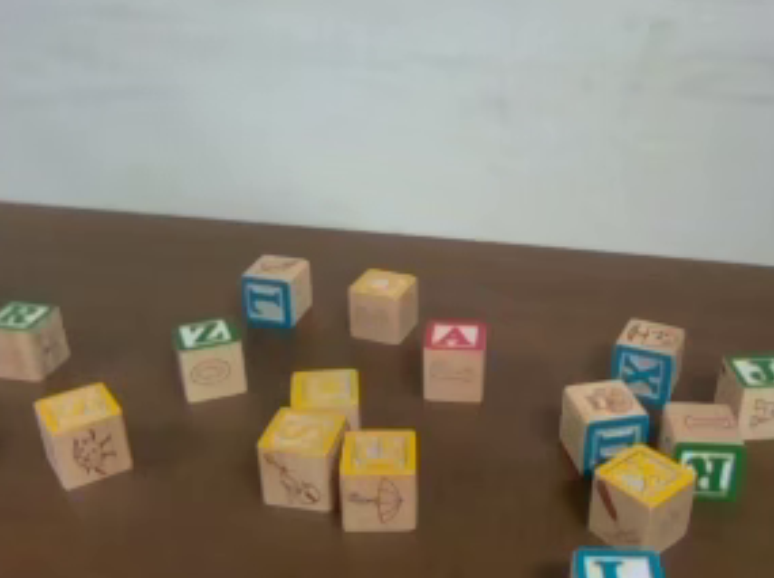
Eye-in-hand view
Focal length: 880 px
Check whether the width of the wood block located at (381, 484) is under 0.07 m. yep
